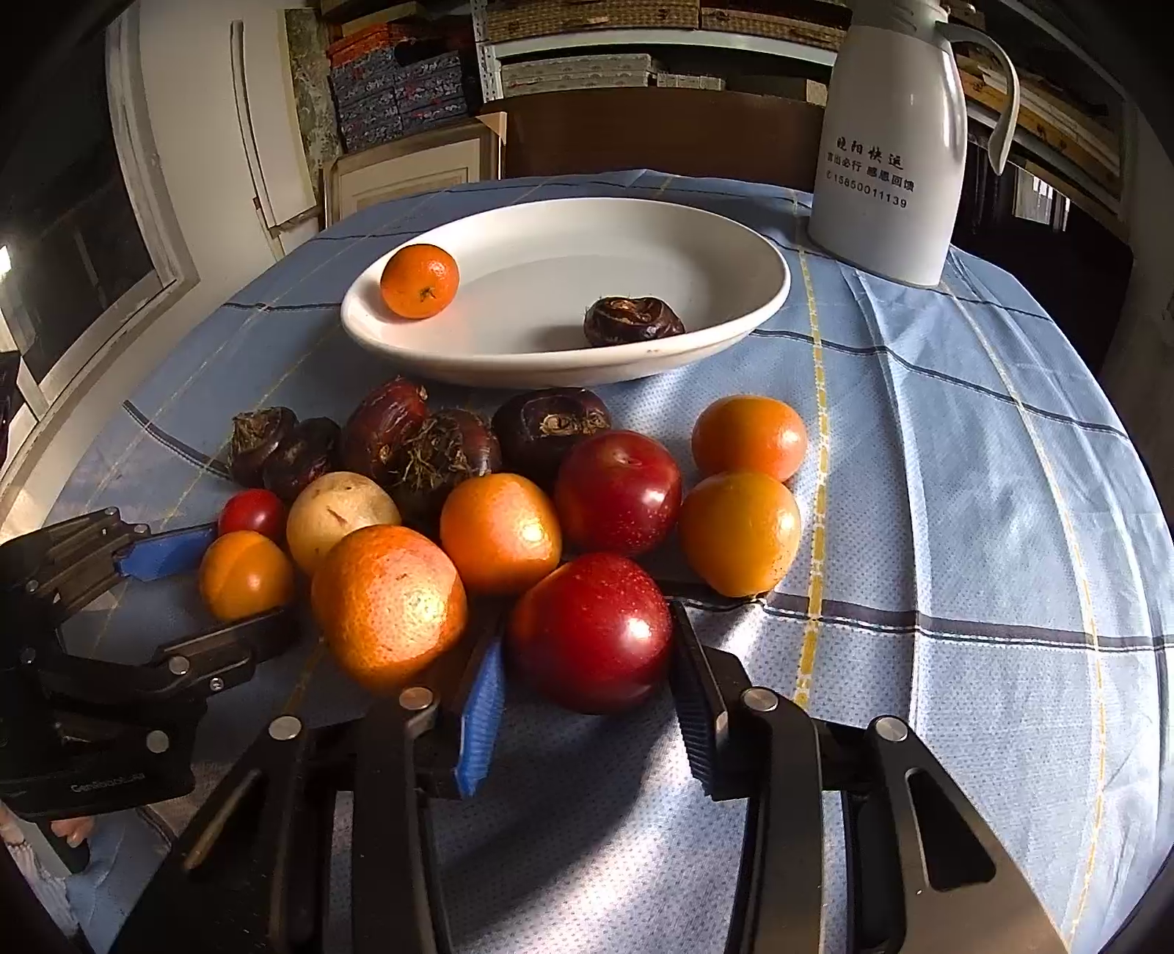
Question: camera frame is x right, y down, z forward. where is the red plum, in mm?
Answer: (0, 29, 95)

